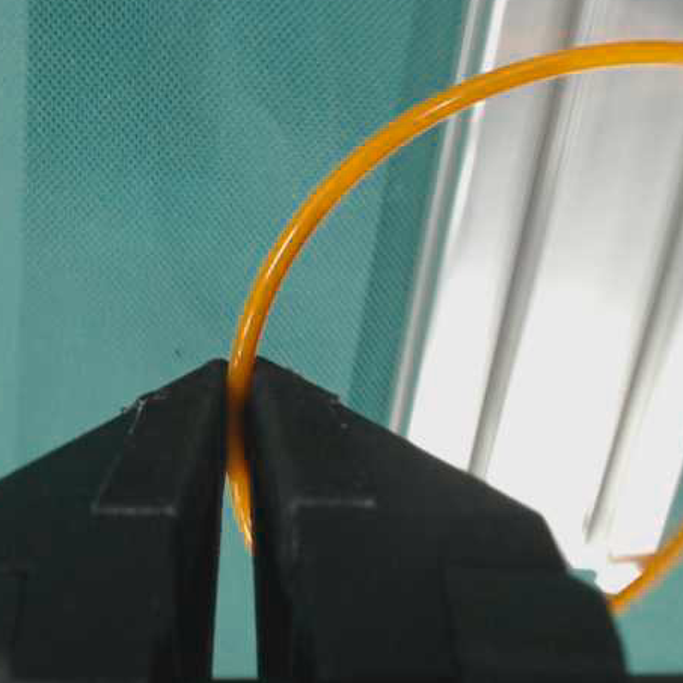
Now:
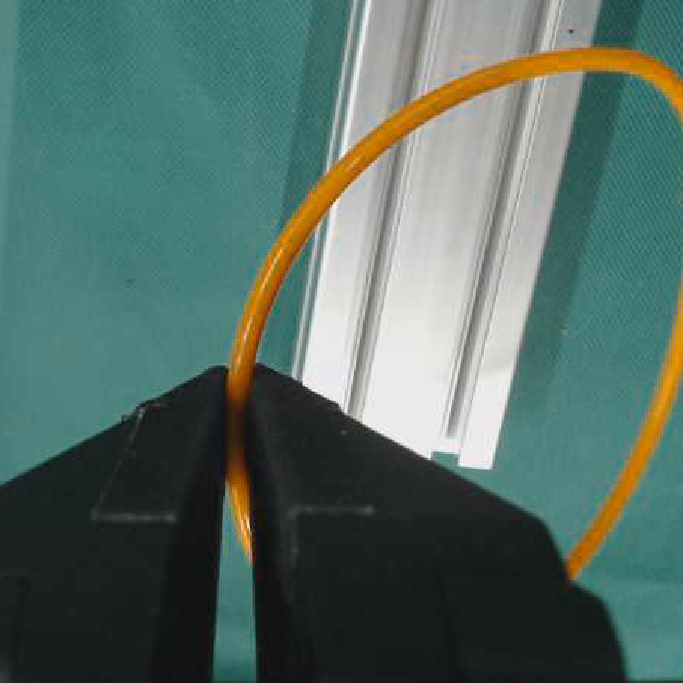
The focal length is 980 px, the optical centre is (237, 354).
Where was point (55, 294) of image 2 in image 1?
[86, 368]
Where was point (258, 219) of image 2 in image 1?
[341, 275]
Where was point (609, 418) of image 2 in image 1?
out of view
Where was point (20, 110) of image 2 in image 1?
[35, 145]
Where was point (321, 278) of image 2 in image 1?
[426, 362]
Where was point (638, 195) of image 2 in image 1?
out of view
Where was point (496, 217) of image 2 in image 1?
[664, 283]
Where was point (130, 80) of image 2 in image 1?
[175, 103]
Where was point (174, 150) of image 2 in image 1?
[232, 190]
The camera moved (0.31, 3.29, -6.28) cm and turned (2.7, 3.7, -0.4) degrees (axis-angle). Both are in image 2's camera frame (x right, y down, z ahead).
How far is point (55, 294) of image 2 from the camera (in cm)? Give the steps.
Match in image 1: (86, 368)
Lens distortion: small
Without the rotation = (86, 368) rotated by (-2.7, -3.7, 0.4) degrees = (20, 413)
Shift in y = 413 - 294 = 119 px
Pixels from centre = 413 - 354 = 59 px
Depth = (focal length * move down - pixels from centre * move ahead) / shift = (980 * 3.29 - 59 * (-6.28)) / 119 = (3224.2 - (-370.52)) / 119 = 3594.72 / 119 = 30.2 cm
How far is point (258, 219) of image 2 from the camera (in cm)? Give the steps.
Match in image 1: (341, 275)
Lens distortion: small
Without the rotation = (341, 275) rotated by (-2.7, -3.7, 0.4) degrees = (278, 322)
Shift in y = 322 - 219 = 103 px
Pixels from centre = 322 - 354 = -32 px
Depth = (focal length * move down - pixels from centre * move ahead) / shift = (980 * 3.29 - (-32) * (-6.28)) / 103 = (3224.2 - 200.96) / 103 = 3023.24 / 103 = 29.4 cm
